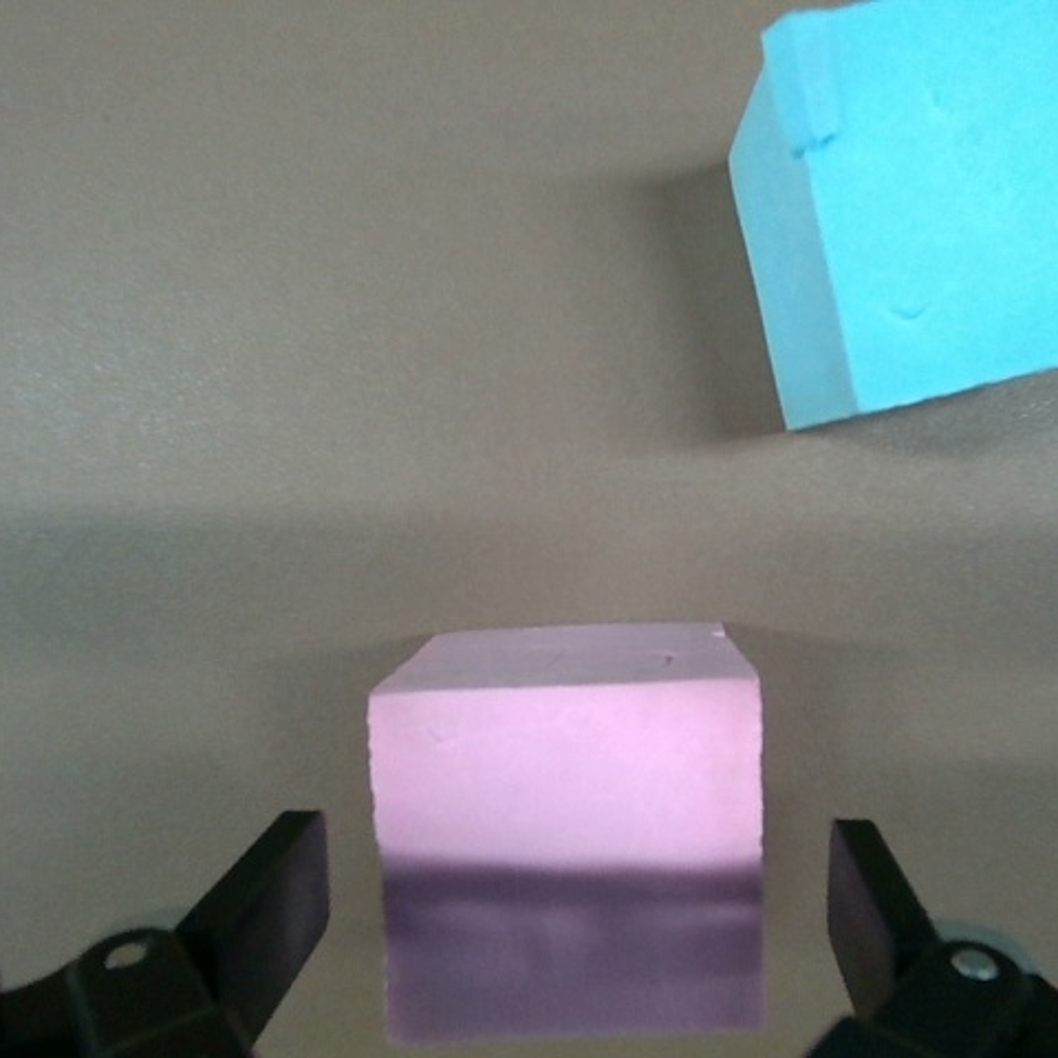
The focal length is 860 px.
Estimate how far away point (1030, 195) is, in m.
0.13
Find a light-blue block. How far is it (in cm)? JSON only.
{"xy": [962, 170], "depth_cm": 12.9}
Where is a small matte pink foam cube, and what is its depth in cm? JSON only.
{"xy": [569, 772], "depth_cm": 13.0}
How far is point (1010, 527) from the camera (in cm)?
19.3
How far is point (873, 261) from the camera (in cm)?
13.0
